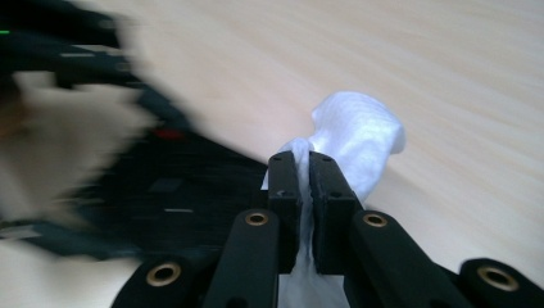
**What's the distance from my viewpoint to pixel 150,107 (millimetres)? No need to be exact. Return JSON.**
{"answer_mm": 148}

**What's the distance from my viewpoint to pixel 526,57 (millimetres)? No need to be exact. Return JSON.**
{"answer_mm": 221}

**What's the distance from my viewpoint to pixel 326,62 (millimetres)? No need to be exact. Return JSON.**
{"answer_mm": 225}

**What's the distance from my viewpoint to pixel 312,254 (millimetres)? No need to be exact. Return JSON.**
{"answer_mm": 84}

